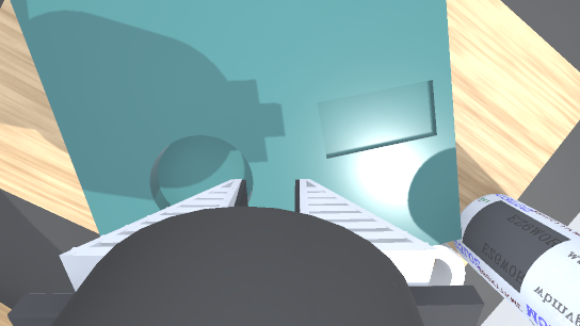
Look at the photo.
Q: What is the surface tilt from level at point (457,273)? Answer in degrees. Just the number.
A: 1
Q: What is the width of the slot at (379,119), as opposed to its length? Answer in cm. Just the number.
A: 3.0
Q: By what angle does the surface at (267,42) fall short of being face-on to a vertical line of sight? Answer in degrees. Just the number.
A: 0
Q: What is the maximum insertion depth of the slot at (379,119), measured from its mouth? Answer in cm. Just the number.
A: 0.3
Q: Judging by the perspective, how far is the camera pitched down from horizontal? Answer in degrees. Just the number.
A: 72
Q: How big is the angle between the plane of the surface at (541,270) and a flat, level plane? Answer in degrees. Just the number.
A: 90
